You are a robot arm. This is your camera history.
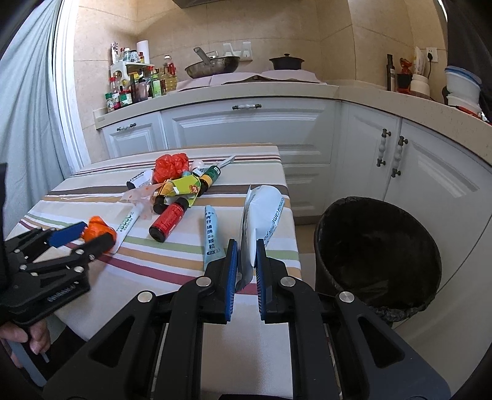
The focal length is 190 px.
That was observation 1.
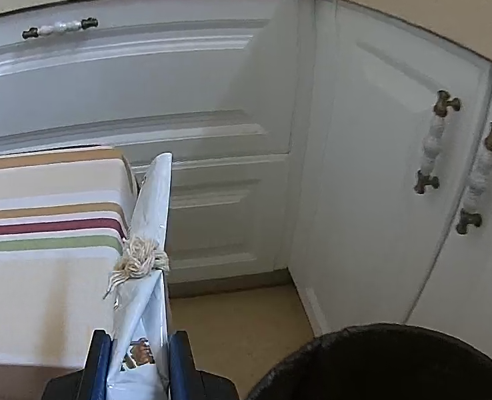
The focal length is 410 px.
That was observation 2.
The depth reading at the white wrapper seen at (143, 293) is 12.3 cm.
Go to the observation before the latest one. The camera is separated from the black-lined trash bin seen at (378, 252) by 35.9 cm.
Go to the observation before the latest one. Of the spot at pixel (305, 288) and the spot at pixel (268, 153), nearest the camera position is the spot at pixel (305, 288).
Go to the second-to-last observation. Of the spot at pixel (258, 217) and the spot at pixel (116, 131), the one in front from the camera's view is the spot at pixel (258, 217).
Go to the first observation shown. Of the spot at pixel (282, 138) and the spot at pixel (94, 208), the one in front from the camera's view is the spot at pixel (94, 208).
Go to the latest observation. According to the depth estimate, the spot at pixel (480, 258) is 37.4 cm from the camera.
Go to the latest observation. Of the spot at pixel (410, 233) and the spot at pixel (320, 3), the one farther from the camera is the spot at pixel (320, 3).
